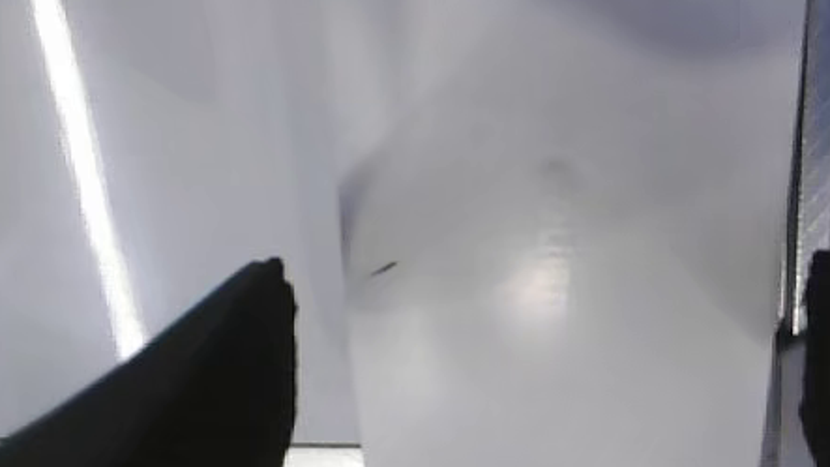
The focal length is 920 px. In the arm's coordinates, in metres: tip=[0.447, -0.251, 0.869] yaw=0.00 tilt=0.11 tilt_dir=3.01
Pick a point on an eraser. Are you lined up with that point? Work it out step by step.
Eraser: pixel (568, 137)
Going straight down, the gripper lands at: (549, 276)
Offset right in the image: about 0.002 m
Offset up in the image: about 0.021 m
Image right, in the arm's axes = (cos(yaw), sin(yaw)) = (cos(0.00), sin(0.00)) = (1.000, 0.000)
Image up, in the arm's axes = (-sin(yaw), cos(yaw)) = (0.000, 1.000)
Move = offset right * image right + offset up * image up = 0.002 * (1.000, 0.000) + 0.021 * (0.000, 1.000) = (0.002, 0.021) m
Goal = tip + move = (0.447, -0.251) + (0.002, 0.021) = (0.449, -0.230) m
Length of the move = sqrt(0.002^2 + 0.021^2) = 0.021 m
Lined up (within 0.02 m)? 0.021 >= 0.02, so no
